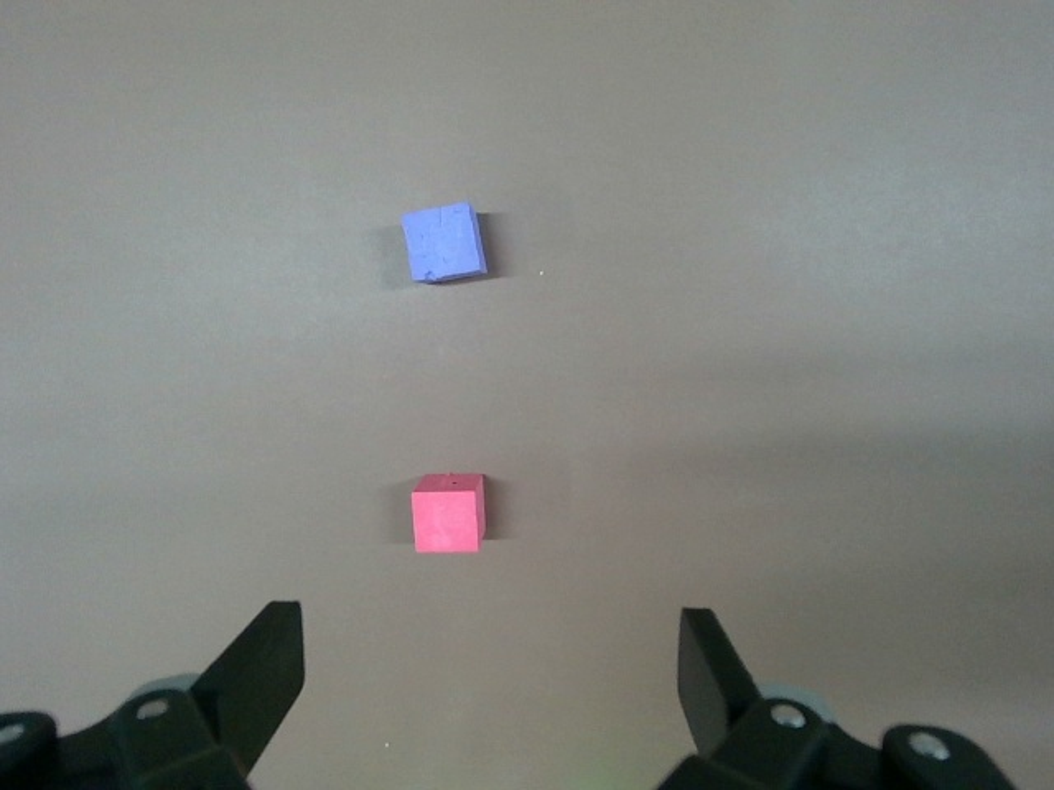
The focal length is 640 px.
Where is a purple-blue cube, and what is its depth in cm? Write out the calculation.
Location: (445, 246)
Edge pixels: (408, 250), (479, 236)
Size in the image = √((479 − 408)² + (250 − 236)²) = 72 px
Physical size ≈ 6.3 cm
Depth = focal length × physical size / size in the image = 640 × 6.3 / 72 = 56.0 cm
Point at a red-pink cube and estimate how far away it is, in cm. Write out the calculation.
Location: (445, 501)
Edge pixels: (448, 474), (448, 552)
Size in the image = 552 − 474 = 78 px
Physical size ≈ 7.4 cm
Depth = focal length × physical size / size in the image = 640 × 7.4 / 78 = 60.7 cm
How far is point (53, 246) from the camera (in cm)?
62.4
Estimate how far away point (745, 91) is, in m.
0.582
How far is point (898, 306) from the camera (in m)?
0.606
